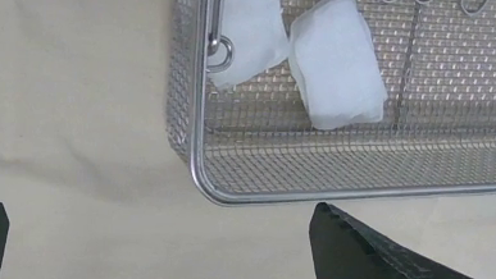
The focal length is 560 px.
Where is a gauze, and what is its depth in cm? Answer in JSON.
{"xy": [336, 62], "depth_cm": 32.4}
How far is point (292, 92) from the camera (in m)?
0.34
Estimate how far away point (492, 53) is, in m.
0.37
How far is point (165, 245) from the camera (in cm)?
34.8
